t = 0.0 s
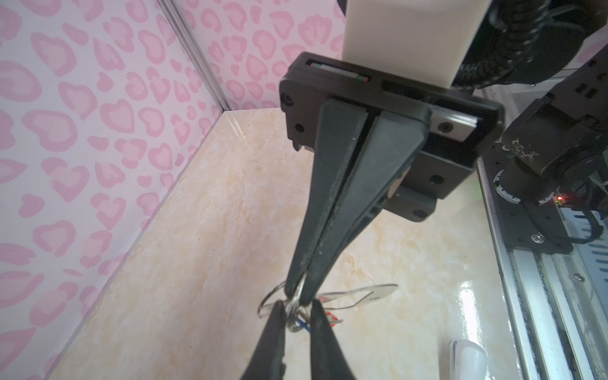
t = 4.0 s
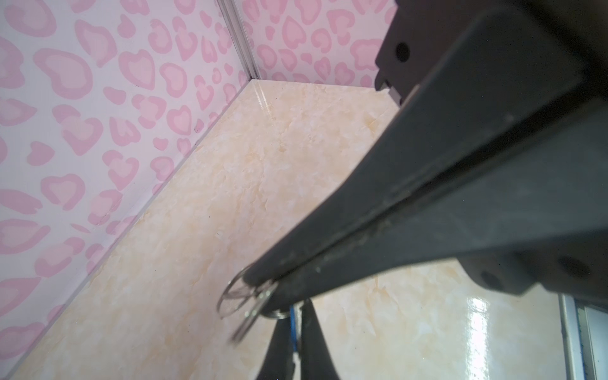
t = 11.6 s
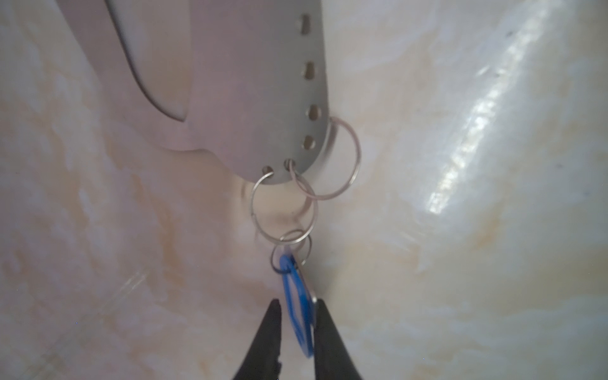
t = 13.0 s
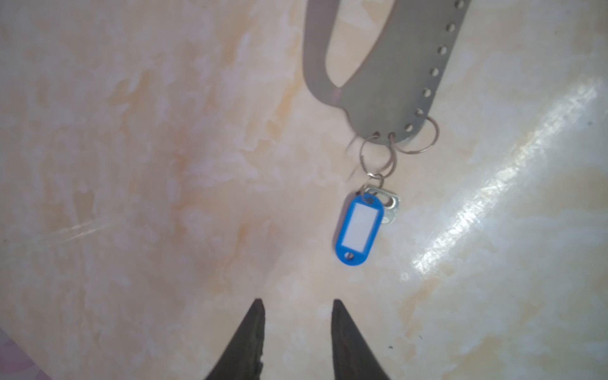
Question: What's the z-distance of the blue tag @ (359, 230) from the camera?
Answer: About 14.2cm from the camera.

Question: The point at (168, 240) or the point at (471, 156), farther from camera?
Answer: The point at (168, 240) is further away.

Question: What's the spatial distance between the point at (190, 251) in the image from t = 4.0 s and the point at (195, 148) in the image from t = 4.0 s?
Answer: Estimated: 29.4cm.

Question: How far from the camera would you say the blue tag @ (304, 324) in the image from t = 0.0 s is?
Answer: 8.8cm from the camera.

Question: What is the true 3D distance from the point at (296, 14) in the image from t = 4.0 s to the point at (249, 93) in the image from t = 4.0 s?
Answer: Approximately 23.2cm.

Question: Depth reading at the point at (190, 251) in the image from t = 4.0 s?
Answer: Roughly 40.7cm.

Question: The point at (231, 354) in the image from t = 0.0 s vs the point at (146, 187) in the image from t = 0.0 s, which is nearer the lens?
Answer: The point at (231, 354) in the image from t = 0.0 s is nearer.

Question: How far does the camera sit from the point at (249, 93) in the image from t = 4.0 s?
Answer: Looks like 65.4cm.

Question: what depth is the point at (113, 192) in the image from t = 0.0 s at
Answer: Somewhere near 49.4cm.

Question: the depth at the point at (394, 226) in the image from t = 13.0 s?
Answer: Estimated at 13.8cm.

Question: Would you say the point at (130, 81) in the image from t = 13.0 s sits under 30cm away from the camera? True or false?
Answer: True

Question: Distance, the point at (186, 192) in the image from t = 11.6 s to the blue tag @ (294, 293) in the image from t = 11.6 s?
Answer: They're about 6.5cm apart.

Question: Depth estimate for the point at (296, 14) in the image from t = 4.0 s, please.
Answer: 54.8cm.

